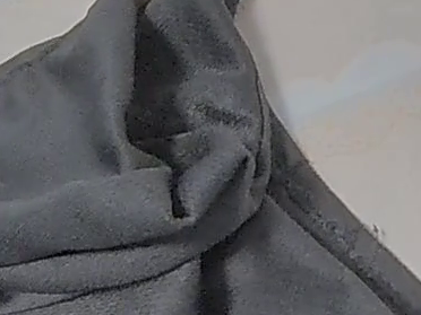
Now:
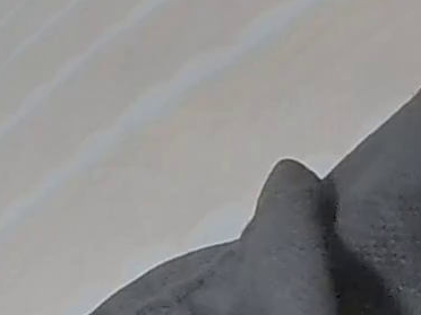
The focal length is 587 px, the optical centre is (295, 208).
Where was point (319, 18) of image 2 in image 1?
out of view
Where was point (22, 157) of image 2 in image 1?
out of view
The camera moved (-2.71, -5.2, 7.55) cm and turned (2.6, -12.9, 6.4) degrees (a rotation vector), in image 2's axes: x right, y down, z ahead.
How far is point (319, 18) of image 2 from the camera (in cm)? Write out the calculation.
Match in image 1: out of view, so can't triangulate
Depth by eye ≈ 19.7 cm
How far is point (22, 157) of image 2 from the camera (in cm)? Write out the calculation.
Match in image 1: out of view, so can't triangulate
Depth by eye ≈ 27.8 cm
